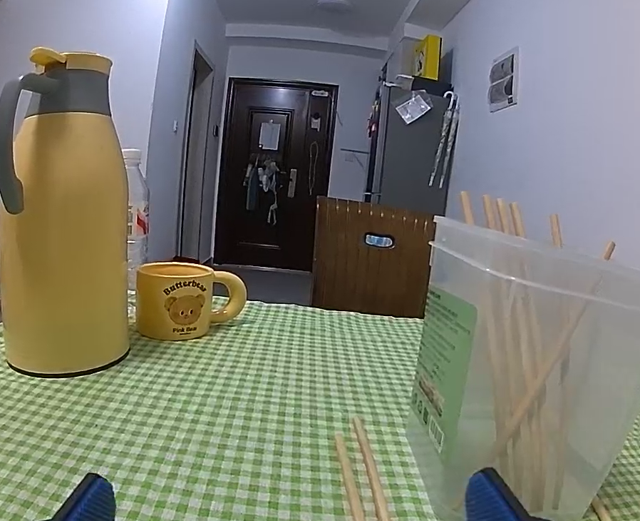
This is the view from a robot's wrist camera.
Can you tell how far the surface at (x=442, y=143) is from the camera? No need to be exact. 305 cm
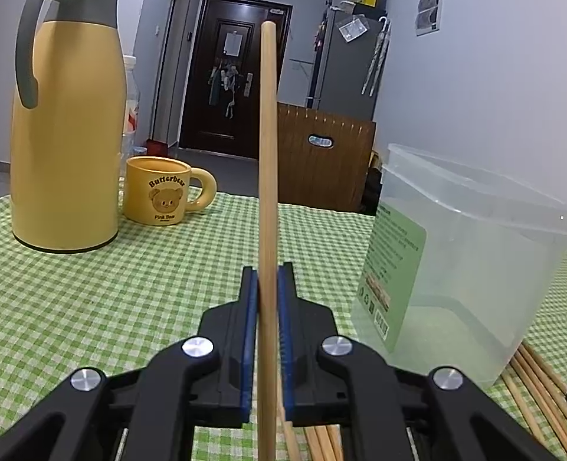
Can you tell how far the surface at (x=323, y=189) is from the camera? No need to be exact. 133 cm
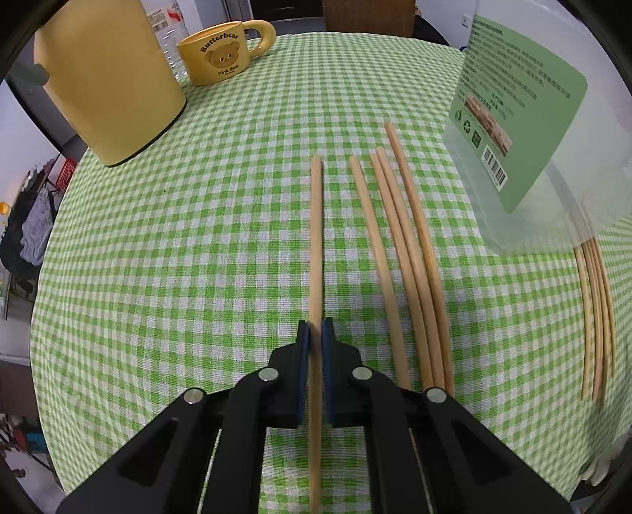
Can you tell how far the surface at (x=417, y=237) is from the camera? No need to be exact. 15 cm
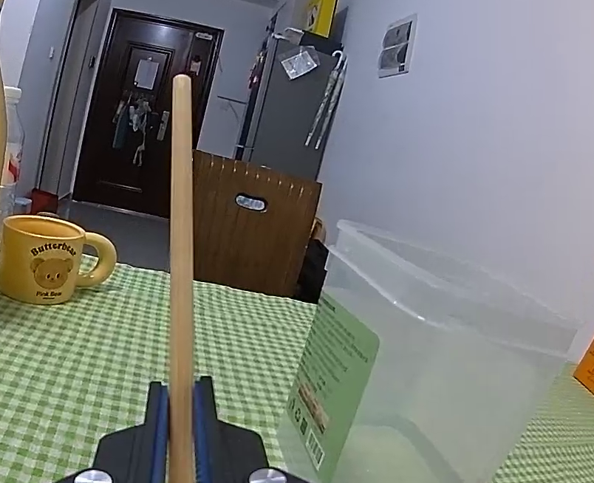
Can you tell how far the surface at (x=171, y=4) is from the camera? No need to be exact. 421 cm
